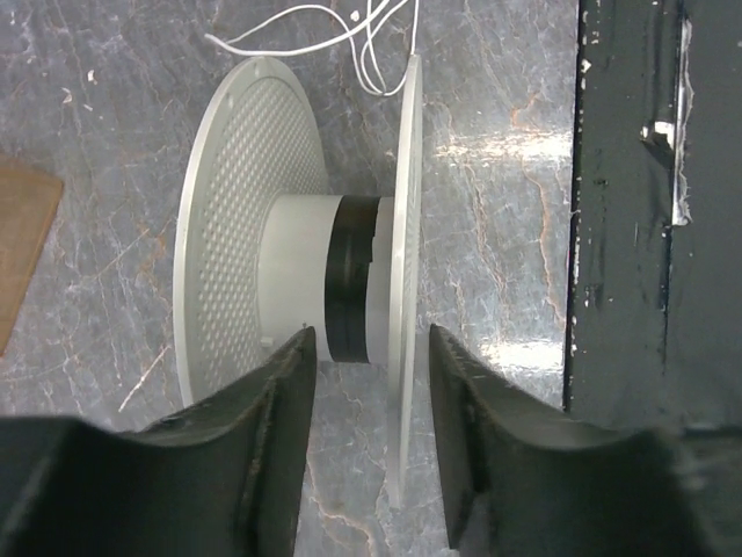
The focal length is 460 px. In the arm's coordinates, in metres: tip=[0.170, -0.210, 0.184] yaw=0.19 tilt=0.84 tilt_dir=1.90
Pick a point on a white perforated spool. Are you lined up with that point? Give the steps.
White perforated spool: at (256, 153)
Spot straight below the gripper: (386, 323)
Offset right in the picture ≈ -0.051 m
Offset up in the picture ≈ 0.069 m
Picture right, in the arm's axes = (cos(yaw), sin(yaw)) = (cos(0.19), sin(0.19)) = (0.982, 0.189)
Picture up, in the arm's axes = (-sin(yaw), cos(yaw)) = (-0.189, 0.982)
Move = offset right · picture right + offset up · picture up = -0.051 · (0.982, 0.189) + 0.069 · (-0.189, 0.982) = (-0.063, 0.058) m
Target = tip + move = (0.170, -0.210) + (-0.063, 0.058) = (0.107, -0.152) m
Distance to move = √((-0.063)² + 0.058²) = 0.086 m
Lined up (within 0.02 m)? 0.086 ≥ 0.02, so no
